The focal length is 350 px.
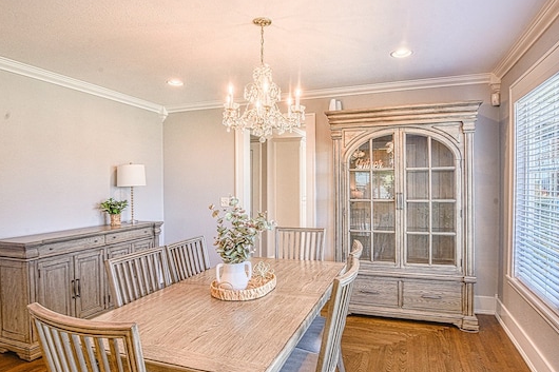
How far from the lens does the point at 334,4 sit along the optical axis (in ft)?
6.94

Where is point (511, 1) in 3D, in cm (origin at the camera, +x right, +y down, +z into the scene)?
(138, -110, 208)

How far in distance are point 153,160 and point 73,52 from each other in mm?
2073

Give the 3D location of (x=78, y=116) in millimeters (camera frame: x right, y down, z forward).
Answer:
(-2152, -747, 3795)

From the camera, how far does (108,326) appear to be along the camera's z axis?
1039 mm

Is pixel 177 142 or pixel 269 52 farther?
pixel 177 142

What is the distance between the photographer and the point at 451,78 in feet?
11.9

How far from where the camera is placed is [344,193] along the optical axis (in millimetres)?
3710

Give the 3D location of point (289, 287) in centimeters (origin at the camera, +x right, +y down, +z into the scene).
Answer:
(6, 62, 218)

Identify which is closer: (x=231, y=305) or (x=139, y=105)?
(x=231, y=305)

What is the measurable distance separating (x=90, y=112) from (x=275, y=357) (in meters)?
3.65

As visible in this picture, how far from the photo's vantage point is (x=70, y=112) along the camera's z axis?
12.2 feet

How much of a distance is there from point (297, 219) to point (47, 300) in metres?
3.54

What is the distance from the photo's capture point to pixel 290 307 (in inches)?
72.0

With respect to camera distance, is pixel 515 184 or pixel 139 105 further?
pixel 139 105

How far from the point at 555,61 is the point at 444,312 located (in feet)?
7.58

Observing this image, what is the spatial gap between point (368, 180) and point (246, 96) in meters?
1.70

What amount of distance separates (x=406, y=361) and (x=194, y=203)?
10.4ft

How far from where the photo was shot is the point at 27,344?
283 centimetres

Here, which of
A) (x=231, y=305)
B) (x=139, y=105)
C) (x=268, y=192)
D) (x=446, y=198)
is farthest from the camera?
(x=268, y=192)

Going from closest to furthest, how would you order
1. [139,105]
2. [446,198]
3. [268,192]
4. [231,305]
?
[231,305] < [446,198] < [139,105] < [268,192]

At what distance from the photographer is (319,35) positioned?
8.38ft

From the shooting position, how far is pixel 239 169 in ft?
15.0
